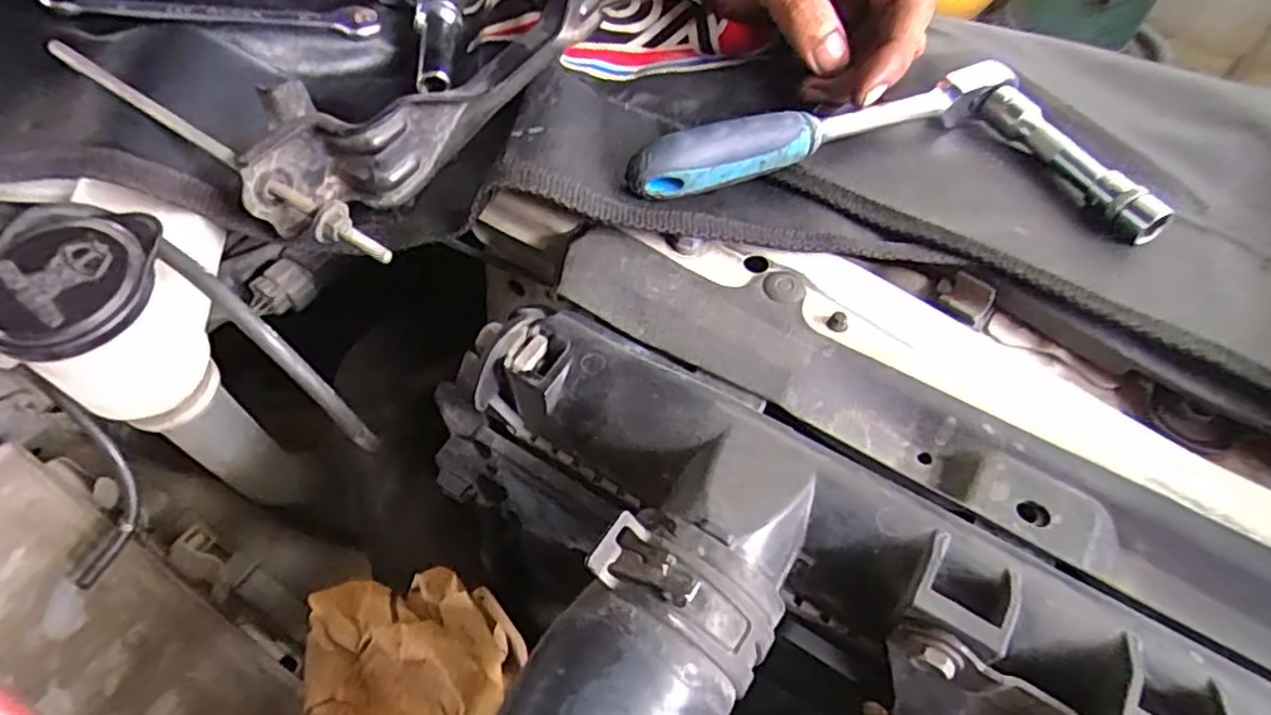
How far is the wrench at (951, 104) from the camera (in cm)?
29.6
